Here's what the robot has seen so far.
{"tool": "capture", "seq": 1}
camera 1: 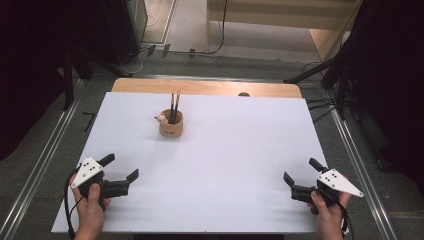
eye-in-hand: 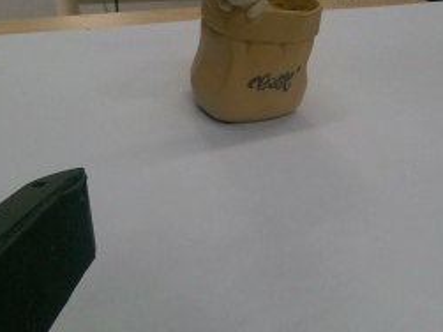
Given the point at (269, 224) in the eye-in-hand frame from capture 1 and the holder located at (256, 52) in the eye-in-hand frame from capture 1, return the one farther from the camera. Between the point at (269, 224) in the eye-in-hand frame from capture 1 and the holder located at (256, 52) in the eye-in-hand frame from capture 1, the greater distance from the camera belongs to the holder located at (256, 52) in the eye-in-hand frame from capture 1.
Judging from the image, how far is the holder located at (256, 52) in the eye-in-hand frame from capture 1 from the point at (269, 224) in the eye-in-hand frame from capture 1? The actual distance between the holder located at (256, 52) in the eye-in-hand frame from capture 1 and the point at (269, 224) in the eye-in-hand frame from capture 1 is close to 10.7 centimeters.
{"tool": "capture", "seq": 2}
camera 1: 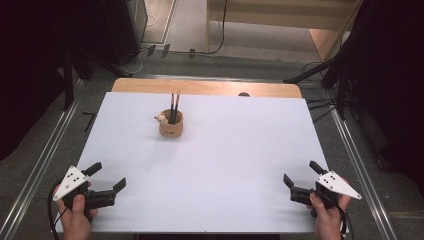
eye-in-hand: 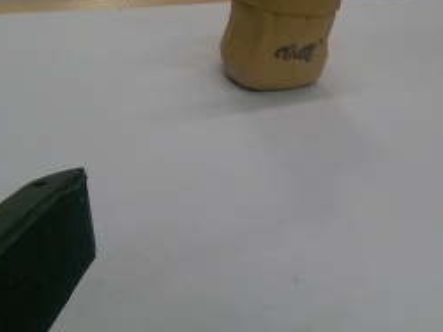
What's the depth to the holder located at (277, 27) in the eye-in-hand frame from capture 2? The holder located at (277, 27) in the eye-in-hand frame from capture 2 is at a depth of 25.8 centimeters.
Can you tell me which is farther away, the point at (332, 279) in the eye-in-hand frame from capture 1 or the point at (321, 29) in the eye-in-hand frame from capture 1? Measured from the camera, the farther of the point at (332, 279) in the eye-in-hand frame from capture 1 and the point at (321, 29) in the eye-in-hand frame from capture 1 is the point at (321, 29) in the eye-in-hand frame from capture 1.
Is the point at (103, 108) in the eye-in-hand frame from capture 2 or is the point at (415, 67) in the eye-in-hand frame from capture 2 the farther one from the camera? Comparing the point at (415, 67) in the eye-in-hand frame from capture 2 and the point at (103, 108) in the eye-in-hand frame from capture 2, the more distant object is the point at (415, 67) in the eye-in-hand frame from capture 2.
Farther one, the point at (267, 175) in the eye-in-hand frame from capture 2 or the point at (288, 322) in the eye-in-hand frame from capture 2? As for the point at (267, 175) in the eye-in-hand frame from capture 2 and the point at (288, 322) in the eye-in-hand frame from capture 2, the farther away is the point at (267, 175) in the eye-in-hand frame from capture 2.
